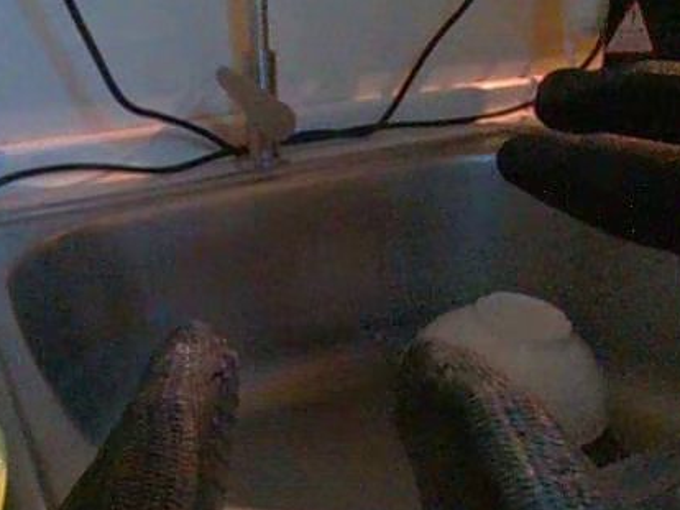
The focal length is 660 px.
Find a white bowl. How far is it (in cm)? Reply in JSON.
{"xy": [529, 351], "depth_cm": 48.4}
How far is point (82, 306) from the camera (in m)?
0.426
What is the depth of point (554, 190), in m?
0.179
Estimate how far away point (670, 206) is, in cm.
15.6
